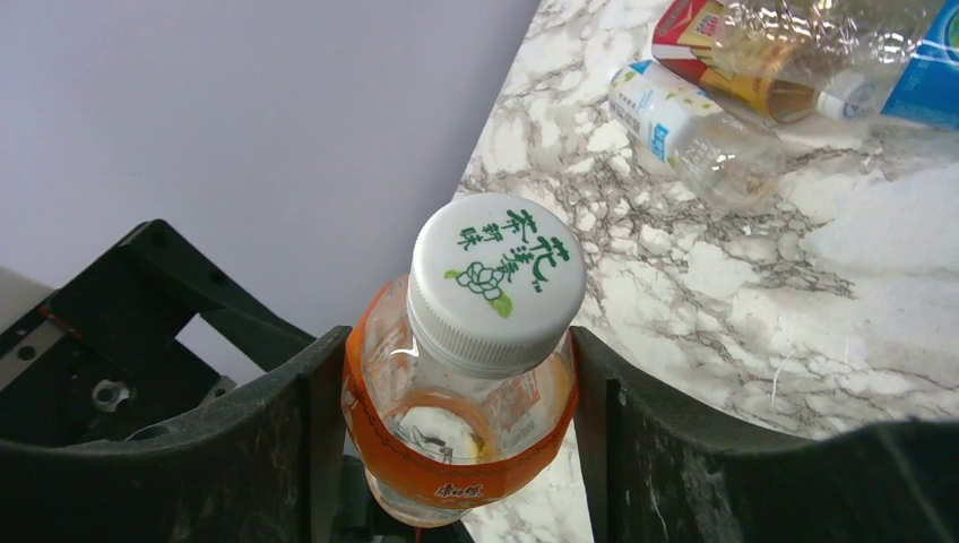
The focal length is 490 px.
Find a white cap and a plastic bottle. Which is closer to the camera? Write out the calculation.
White cap: pixel (498, 272), depth ≈ 8.9 cm
Plastic bottle: pixel (877, 45), depth ≈ 28.1 cm
Depths: 8.9 < 28.1
Closer to the camera: white cap
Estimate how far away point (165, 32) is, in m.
0.568
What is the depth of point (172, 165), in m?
0.613
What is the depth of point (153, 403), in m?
0.237
